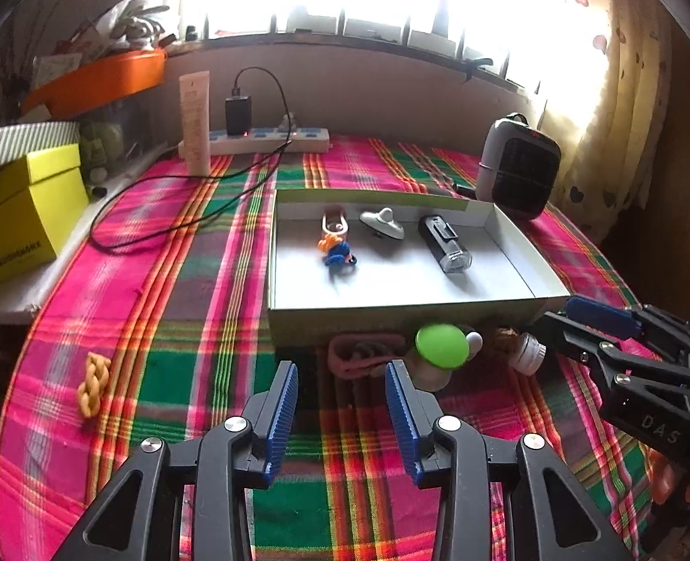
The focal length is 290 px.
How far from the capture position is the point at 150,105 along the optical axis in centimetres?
40.2

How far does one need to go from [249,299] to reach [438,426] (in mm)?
159

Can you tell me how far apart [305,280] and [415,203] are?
0.144 metres

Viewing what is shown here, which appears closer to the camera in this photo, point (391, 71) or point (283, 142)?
point (283, 142)

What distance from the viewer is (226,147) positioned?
40.1cm

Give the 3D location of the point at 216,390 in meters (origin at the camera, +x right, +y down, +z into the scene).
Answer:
(-0.074, 0.062, 0.146)

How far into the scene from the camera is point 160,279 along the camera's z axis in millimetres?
201

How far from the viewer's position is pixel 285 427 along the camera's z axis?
0.086 metres

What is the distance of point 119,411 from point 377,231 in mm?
254

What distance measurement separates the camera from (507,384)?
168 mm

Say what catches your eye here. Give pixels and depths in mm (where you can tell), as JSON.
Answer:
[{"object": "white cap", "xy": [526, 351], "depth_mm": 162}, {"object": "yellow chain clip", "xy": [93, 384]}, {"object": "small heater", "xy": [519, 168], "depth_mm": 306}, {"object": "pink hair clip", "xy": [362, 354], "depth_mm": 160}, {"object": "power strip", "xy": [271, 140], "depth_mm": 407}, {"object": "shallow white box", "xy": [519, 239], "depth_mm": 255}]

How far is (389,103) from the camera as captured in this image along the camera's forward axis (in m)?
0.535

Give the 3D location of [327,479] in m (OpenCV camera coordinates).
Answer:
(-0.008, 0.098, 0.119)

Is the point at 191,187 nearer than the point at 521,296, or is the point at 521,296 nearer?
the point at 521,296

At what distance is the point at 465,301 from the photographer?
16.9cm

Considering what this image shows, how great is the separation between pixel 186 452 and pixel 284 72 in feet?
2.030

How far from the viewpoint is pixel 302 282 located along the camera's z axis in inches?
8.39

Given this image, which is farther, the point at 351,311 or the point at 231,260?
the point at 231,260
